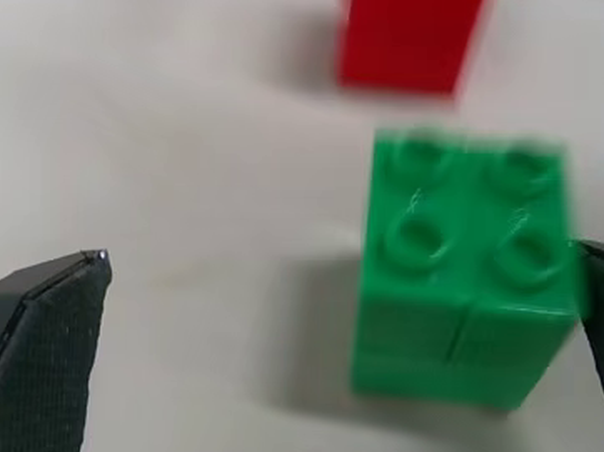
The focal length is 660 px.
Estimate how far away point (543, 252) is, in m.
0.099
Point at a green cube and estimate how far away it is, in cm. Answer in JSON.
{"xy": [471, 296], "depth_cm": 9.5}
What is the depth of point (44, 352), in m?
0.076
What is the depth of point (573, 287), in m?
0.096
